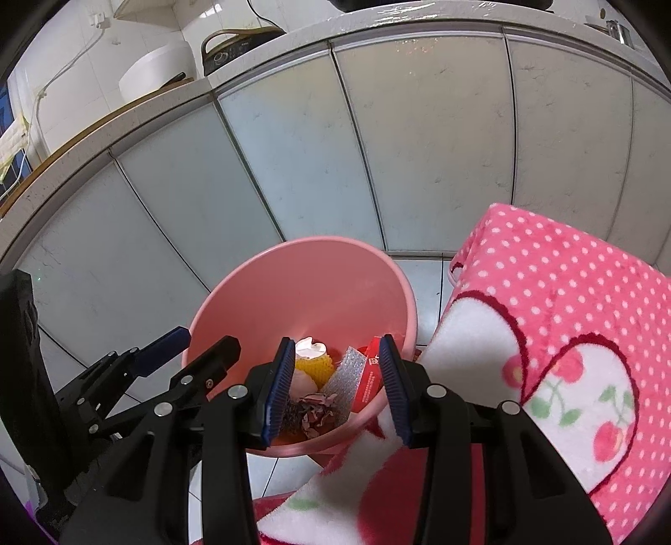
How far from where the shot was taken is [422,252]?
0.809m

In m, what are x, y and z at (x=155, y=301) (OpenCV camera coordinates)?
(-0.421, 0.057, 0.492)

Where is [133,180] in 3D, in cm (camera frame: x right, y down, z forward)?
(-44.7, -21.2, 40.8)

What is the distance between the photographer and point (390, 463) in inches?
4.61

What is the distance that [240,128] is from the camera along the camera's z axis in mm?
639

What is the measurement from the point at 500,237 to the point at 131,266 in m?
0.638

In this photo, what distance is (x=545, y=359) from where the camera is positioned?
0.127 meters

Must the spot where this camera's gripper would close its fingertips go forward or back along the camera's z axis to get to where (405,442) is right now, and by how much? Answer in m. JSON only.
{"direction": "back", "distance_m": 0.062}

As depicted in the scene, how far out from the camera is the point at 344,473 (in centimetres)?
11.8

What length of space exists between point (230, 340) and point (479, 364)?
0.524 ft

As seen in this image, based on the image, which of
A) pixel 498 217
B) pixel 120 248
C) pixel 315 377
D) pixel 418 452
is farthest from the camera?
pixel 120 248

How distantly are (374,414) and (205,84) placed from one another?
2.717 ft

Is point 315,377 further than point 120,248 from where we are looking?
No

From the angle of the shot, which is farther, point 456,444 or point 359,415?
point 359,415

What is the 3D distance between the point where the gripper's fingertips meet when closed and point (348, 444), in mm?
66

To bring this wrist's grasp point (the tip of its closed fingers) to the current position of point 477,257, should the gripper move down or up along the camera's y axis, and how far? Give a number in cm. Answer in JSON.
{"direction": "up", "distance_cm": 5.3}

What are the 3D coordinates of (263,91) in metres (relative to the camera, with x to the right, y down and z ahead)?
(-0.192, -0.491, 0.535)

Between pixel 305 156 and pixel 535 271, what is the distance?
0.653 m

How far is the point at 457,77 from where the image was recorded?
0.386m

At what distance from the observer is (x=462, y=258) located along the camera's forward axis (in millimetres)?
325

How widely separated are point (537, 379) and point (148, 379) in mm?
691

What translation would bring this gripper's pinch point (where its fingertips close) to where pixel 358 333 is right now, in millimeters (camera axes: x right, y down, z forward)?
(29, 42, 224)

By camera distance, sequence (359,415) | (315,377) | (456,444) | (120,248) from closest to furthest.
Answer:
(456,444) → (359,415) → (315,377) → (120,248)

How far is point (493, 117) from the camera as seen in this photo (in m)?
0.422

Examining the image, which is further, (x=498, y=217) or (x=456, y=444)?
(x=498, y=217)

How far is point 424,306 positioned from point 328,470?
0.644 meters

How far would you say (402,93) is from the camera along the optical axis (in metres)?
0.461
